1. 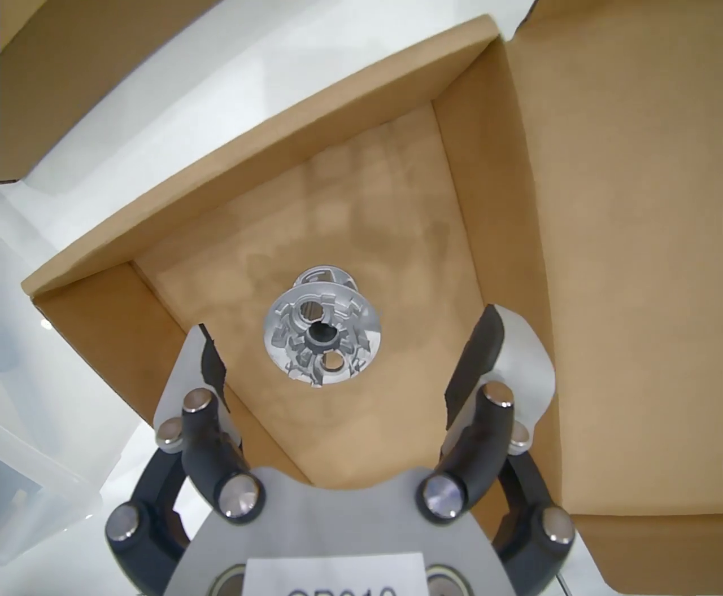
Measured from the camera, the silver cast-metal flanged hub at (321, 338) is 12 centimetres away.
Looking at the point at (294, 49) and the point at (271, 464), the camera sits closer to the point at (294, 49).
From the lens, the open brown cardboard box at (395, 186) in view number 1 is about 15 centimetres away.
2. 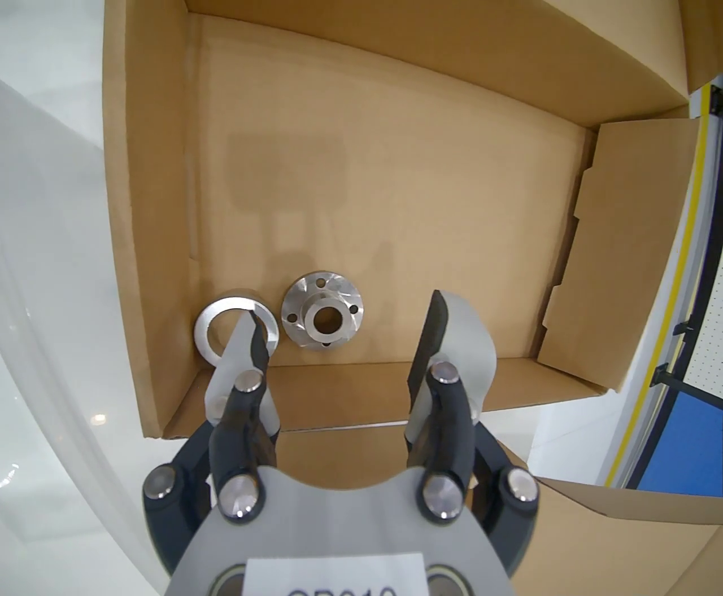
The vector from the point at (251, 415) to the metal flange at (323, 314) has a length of 11 centimetres.
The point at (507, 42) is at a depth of 13 centimetres.
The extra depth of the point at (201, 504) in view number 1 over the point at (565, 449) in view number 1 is 13 centimetres.
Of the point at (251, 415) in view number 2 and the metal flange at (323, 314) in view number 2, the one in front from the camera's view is the point at (251, 415) in view number 2.
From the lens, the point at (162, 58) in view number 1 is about 12 centimetres away.
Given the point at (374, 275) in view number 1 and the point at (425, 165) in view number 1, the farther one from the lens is the point at (374, 275) in view number 1.
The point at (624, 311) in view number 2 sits 20 centimetres from the camera.
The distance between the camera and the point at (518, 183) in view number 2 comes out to 20 centimetres.
